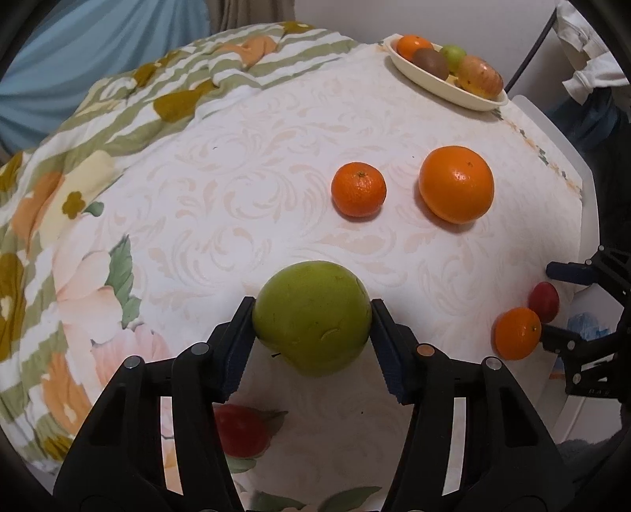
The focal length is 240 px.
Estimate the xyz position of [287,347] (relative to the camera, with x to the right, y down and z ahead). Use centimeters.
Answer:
(-1.0, 4.0, 8.5)

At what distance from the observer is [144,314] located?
5.01 inches

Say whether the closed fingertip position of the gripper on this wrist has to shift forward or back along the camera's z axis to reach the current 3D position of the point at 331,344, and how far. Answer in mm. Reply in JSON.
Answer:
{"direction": "back", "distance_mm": 45}

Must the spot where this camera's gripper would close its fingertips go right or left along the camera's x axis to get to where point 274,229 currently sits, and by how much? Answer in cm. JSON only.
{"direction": "left", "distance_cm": 2.6}

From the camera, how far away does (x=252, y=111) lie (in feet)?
0.688

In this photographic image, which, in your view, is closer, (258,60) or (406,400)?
(406,400)

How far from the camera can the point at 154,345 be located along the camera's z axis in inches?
4.71

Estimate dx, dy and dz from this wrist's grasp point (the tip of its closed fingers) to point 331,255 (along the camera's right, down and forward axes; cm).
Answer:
(1.1, -2.6, 2.0)

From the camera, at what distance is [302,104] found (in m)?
0.216

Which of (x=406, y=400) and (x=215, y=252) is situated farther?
(x=215, y=252)

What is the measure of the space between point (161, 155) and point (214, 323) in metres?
0.163

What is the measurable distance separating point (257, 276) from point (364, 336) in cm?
7.5

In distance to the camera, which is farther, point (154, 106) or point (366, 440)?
point (154, 106)

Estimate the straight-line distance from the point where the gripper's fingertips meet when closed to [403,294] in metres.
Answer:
0.057

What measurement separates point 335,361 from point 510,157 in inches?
11.89

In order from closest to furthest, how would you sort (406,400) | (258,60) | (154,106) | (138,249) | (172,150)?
(406,400) → (138,249) → (172,150) → (154,106) → (258,60)

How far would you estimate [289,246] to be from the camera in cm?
15.2

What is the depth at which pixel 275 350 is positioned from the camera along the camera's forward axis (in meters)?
0.092

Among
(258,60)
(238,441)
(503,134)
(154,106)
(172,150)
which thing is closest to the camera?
(238,441)

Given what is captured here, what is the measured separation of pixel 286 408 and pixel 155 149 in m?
0.243

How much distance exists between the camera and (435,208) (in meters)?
0.150

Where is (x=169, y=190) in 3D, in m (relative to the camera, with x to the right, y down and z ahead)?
(-0.116, -0.041, 0.168)

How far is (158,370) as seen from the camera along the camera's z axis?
6.3 centimetres

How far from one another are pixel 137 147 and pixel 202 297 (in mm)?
519

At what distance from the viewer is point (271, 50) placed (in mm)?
643

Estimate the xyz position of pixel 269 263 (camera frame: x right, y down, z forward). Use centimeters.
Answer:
(-2.8, 1.4, 14.7)
